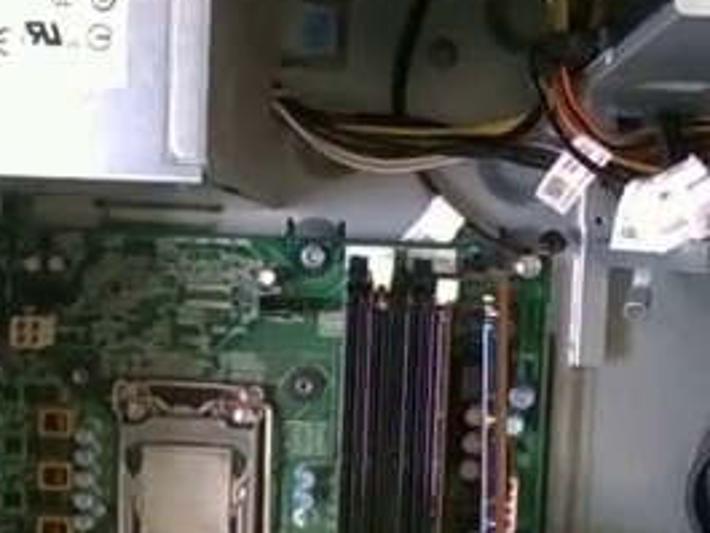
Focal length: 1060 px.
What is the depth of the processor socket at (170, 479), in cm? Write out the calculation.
True span ≈ 5.0 cm
Edge pixels: (118, 481), (268, 478)
Apparent span = sqrt((268 - 118)^2 + (481 - 478)^2) = 150 px
Depth = focal length * true span / apparent span = 1060 * 5.0 / 150 = 35.3 cm
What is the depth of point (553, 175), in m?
0.33
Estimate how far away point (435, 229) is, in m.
0.36
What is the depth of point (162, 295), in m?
0.35
